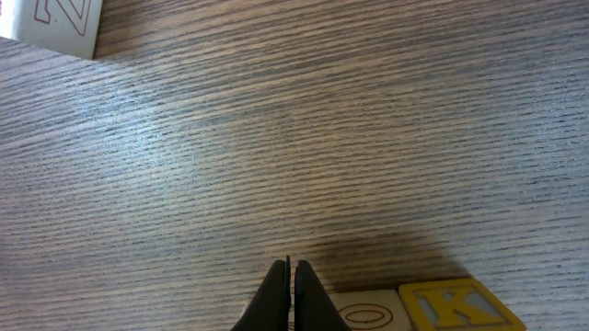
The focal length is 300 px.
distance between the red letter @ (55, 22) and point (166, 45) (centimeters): 3.2
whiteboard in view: no
